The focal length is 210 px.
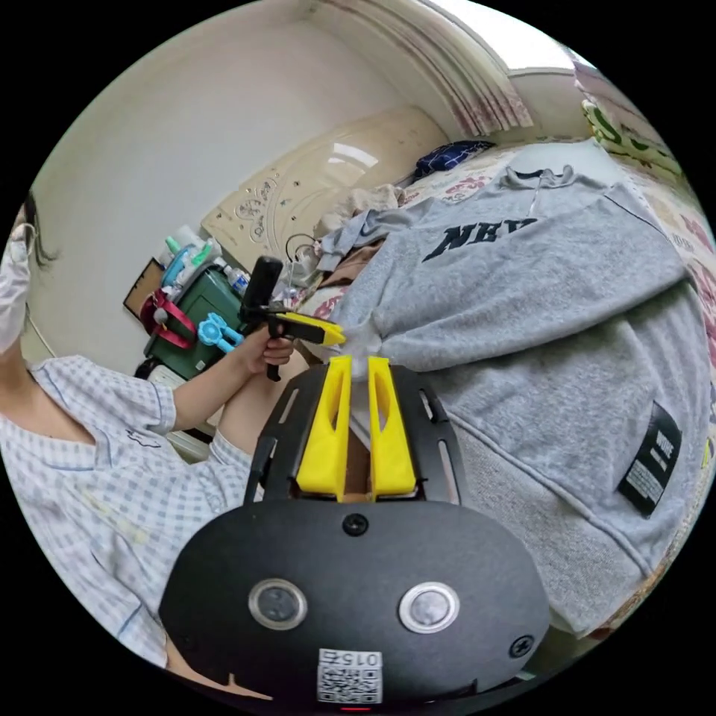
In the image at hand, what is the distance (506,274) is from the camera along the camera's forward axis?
0.242 m

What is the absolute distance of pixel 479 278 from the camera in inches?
10.49

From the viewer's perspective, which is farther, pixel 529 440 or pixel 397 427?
pixel 529 440

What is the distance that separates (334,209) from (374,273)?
0.771 metres

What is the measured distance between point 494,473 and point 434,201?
81.0cm

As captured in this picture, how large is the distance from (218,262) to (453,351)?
131.9 centimetres

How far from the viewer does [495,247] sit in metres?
0.282

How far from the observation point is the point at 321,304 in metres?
0.613

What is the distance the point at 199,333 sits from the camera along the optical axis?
2.280ft

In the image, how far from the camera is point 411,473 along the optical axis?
0.061 meters

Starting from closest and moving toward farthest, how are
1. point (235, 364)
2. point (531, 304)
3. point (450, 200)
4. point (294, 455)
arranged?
point (294, 455), point (531, 304), point (235, 364), point (450, 200)

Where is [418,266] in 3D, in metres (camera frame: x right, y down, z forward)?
(0.130, -0.203, 0.410)

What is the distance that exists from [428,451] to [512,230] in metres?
0.446

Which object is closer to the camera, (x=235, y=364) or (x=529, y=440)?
(x=529, y=440)

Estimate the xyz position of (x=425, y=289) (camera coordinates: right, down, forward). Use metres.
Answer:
(0.110, -0.118, 0.317)

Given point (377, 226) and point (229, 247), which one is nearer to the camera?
point (377, 226)

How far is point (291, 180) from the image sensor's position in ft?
3.389

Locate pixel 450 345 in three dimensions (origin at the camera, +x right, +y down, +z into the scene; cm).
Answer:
(10.1, -1.8, 21.5)

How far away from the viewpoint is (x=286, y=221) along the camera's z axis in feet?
3.625

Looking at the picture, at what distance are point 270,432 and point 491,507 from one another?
0.615ft

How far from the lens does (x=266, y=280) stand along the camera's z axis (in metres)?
0.298

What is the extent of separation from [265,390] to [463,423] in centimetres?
39.6

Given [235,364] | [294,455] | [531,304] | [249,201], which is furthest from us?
[249,201]
